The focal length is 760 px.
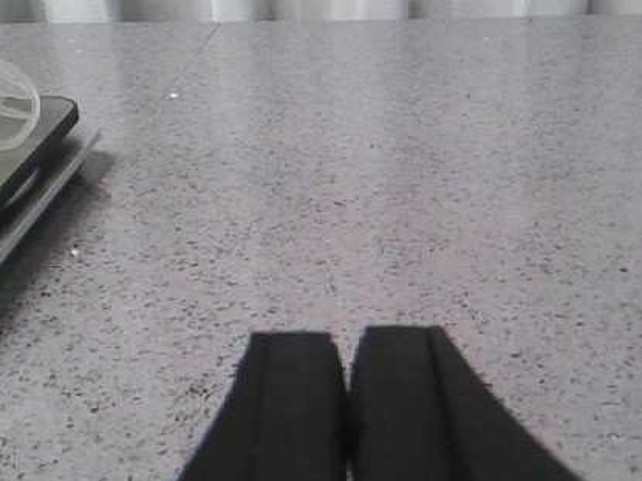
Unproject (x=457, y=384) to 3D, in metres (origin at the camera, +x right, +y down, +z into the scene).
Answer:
(0.016, 0.017, 0.092)

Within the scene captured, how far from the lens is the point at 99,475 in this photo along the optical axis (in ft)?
0.725

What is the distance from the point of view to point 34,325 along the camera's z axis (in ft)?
0.931

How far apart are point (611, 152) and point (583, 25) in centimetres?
27.2

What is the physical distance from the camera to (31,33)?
2.150ft

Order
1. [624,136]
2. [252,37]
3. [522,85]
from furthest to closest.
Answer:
[252,37] > [522,85] > [624,136]

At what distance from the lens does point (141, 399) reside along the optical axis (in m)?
0.247

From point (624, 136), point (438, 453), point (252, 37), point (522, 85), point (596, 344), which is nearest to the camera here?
point (438, 453)

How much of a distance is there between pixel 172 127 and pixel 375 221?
168 millimetres

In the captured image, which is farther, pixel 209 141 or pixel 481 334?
pixel 209 141

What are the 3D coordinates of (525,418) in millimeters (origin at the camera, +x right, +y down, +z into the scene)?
(61, 53, 233)

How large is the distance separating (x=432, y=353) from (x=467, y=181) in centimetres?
28.4

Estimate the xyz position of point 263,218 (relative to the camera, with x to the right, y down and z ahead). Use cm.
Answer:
(-2.6, -1.0, 34.8)

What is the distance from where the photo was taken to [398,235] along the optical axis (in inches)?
13.04

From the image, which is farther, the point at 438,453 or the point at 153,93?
the point at 153,93

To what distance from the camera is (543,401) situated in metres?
0.240

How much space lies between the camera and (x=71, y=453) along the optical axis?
22.9cm

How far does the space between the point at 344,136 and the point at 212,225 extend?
0.118 meters

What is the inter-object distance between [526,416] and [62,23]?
588 millimetres

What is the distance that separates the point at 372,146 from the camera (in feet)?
1.373

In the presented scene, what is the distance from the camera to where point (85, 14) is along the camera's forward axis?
0.684 meters

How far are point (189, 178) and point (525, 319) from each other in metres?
0.189

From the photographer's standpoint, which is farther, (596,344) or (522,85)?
(522,85)
